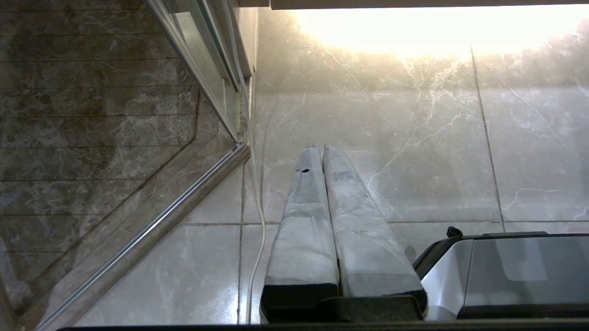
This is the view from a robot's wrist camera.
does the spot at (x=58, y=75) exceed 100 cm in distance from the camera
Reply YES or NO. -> NO
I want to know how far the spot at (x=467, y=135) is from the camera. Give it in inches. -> 27.5 in
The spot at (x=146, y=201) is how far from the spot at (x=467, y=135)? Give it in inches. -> 29.1 in
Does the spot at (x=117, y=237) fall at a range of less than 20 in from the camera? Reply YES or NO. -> NO
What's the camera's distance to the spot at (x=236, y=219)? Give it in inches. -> 25.6 in
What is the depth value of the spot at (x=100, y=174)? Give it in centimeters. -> 65.3 cm
